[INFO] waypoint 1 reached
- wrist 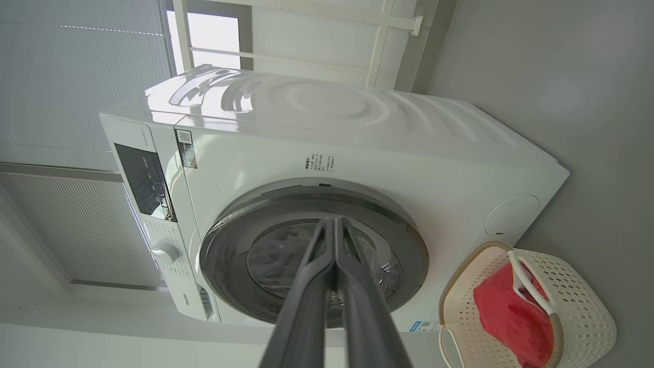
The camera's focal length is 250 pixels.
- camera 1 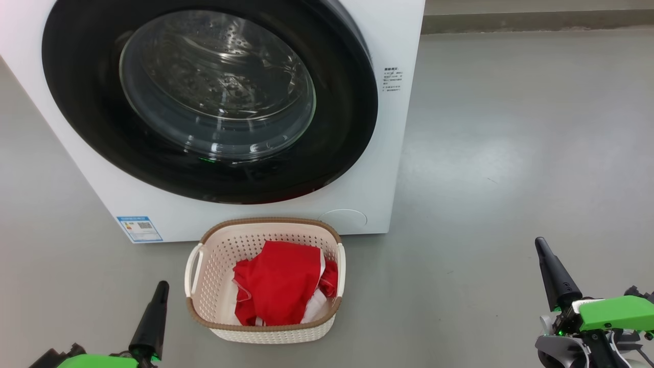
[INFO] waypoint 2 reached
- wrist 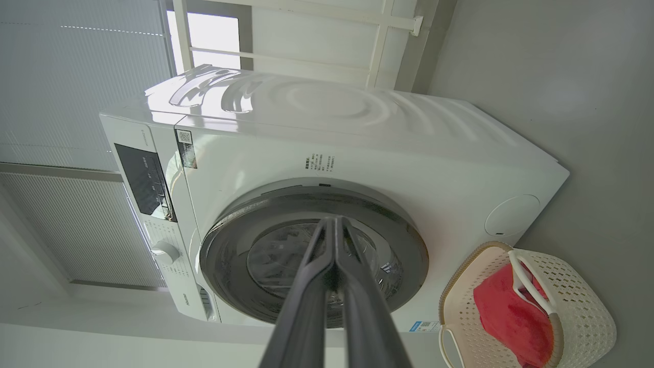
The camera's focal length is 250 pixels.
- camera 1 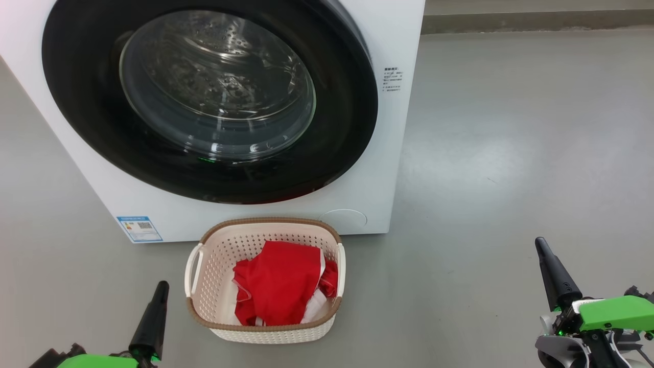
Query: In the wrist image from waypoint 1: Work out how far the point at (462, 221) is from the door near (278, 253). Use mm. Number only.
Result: 377
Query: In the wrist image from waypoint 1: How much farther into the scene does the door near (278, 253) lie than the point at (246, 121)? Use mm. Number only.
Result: 121
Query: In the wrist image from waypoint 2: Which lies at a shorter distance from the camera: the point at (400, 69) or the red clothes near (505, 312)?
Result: red clothes near (505, 312)
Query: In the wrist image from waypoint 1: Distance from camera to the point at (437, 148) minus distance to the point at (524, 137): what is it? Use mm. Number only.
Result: -140
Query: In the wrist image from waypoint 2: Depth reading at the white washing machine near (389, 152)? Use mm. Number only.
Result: 394
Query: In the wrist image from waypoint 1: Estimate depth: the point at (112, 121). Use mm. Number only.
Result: 393
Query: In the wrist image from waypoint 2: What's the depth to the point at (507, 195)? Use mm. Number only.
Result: 437
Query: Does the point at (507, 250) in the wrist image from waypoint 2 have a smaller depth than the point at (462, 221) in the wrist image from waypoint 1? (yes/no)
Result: yes
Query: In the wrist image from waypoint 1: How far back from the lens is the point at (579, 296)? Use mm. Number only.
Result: 331
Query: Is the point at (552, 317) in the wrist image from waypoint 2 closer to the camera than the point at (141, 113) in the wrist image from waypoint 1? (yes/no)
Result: yes
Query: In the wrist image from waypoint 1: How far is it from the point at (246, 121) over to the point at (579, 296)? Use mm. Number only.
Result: 564
